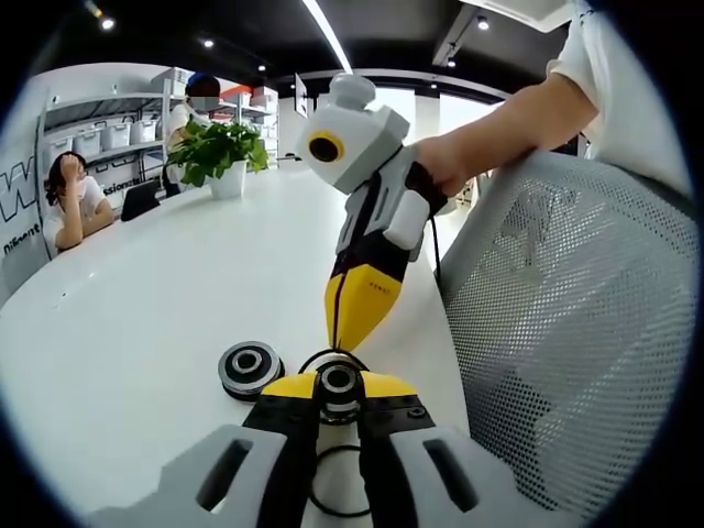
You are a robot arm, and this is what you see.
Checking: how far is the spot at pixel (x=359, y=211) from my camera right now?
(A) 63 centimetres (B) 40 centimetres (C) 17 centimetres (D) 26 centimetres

C

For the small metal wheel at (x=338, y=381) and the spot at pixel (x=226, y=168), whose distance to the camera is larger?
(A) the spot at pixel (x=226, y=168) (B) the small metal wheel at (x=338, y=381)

A

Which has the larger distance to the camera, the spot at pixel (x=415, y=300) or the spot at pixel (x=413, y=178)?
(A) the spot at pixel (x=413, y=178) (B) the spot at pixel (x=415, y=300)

B

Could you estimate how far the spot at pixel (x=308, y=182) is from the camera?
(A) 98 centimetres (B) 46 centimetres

A

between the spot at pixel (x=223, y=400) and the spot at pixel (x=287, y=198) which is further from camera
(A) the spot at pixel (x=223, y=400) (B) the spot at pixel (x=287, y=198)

B

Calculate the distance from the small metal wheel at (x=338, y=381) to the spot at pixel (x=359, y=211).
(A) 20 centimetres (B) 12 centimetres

B

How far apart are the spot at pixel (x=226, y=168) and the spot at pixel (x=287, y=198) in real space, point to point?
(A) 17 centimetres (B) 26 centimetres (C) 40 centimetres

B

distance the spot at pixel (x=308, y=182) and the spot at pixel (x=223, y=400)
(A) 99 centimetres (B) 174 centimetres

A

